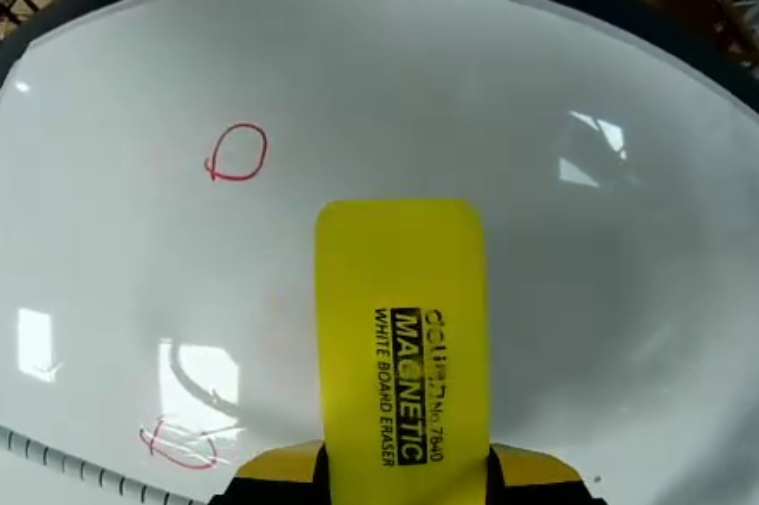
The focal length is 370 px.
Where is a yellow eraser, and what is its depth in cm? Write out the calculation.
Pixel: (401, 291)
Opposite edges: (321, 378), (487, 370)
Size in the image = √((487 - 321)² + (378 - 370)²) = 166 px
Actual size ≈ 4.4 cm
Distance from the camera = focal length · actual size / size in the image = 370 · 4.4 / 166 = 9.8 cm
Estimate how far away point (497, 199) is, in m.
0.171
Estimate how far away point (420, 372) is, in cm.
9.3
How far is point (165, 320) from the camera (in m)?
0.155
